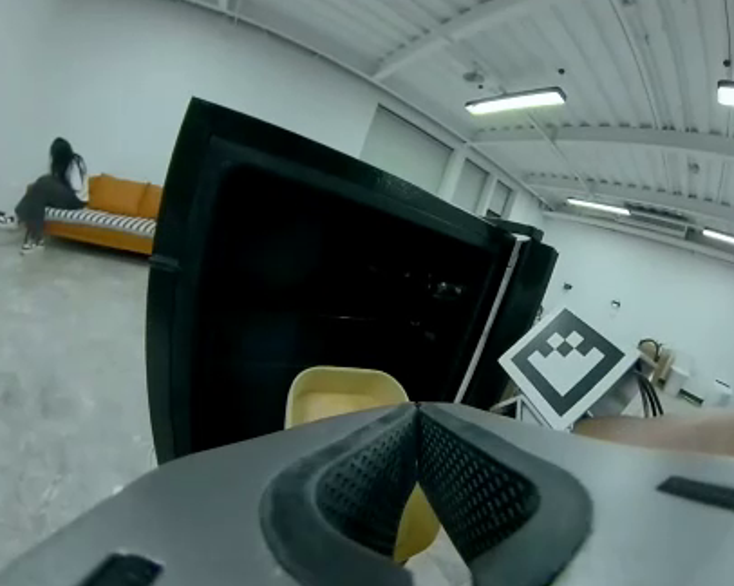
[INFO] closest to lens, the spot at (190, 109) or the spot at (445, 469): spot at (445, 469)
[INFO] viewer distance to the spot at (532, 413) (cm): 13.8
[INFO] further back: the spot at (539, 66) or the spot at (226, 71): spot at (226, 71)
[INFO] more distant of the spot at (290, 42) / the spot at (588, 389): spot at (290, 42)
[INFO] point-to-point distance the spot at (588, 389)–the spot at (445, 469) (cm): 10.1
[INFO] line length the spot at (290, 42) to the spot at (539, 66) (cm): 273.7
